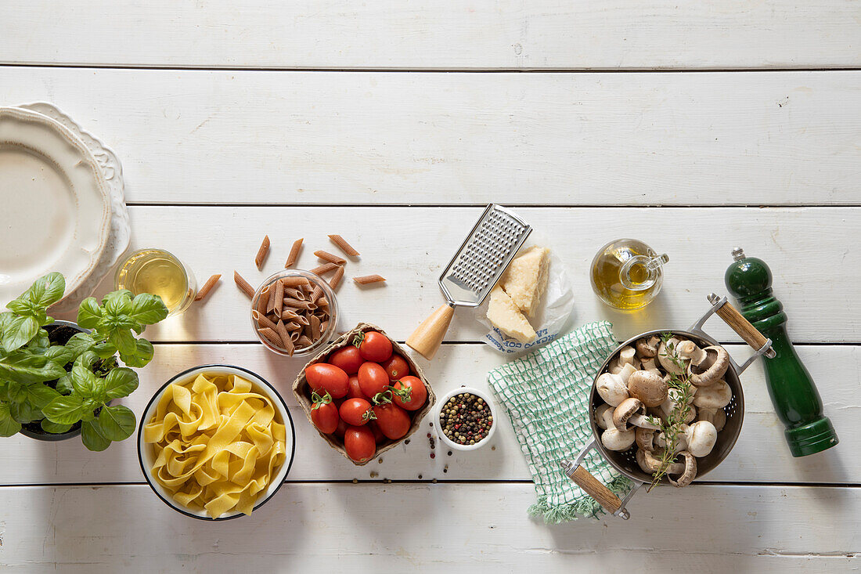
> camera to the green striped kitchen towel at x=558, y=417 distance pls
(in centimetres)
93
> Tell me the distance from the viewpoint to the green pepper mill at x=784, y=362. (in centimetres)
91
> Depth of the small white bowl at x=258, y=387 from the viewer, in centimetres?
88
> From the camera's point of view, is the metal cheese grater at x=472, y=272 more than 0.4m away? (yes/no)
Yes.
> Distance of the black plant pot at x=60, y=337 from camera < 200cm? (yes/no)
Yes.
